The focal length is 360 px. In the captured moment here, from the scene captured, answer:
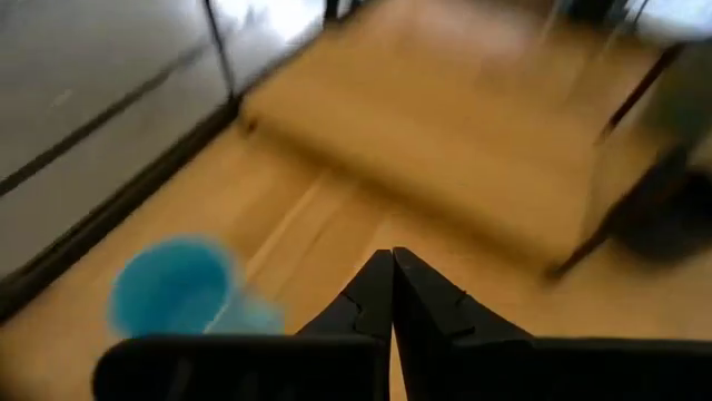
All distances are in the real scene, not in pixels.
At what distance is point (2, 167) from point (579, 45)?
1.853 m

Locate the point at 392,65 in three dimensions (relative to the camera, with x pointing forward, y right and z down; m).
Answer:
(0.483, 0.044, -0.187)

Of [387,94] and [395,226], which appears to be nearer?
[395,226]

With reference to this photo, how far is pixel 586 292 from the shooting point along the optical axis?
35.9cm

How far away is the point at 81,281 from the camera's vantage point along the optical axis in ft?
1.146

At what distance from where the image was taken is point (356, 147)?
0.402 metres

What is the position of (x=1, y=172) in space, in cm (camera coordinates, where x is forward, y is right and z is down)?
(131.8, -131.9, -12.0)

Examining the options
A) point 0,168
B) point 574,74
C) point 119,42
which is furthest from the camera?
point 119,42

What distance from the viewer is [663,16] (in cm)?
60.5

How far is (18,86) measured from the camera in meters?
1.463

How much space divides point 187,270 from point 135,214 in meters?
0.139

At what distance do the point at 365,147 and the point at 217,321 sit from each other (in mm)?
236

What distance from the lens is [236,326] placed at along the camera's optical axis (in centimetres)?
27.9

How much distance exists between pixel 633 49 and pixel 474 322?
75.4 centimetres

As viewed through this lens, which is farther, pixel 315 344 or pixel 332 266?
pixel 332 266

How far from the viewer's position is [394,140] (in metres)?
0.410

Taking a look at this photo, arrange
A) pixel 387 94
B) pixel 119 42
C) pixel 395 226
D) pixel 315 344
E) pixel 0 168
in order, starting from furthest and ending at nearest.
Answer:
pixel 119 42 > pixel 0 168 > pixel 387 94 > pixel 395 226 > pixel 315 344

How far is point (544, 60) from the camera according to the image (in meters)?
0.579

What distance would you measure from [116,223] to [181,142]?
0.376 feet

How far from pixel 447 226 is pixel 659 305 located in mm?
219

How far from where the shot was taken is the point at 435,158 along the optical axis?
398mm

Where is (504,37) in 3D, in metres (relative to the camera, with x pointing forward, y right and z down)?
(0.612, 0.249, -0.286)
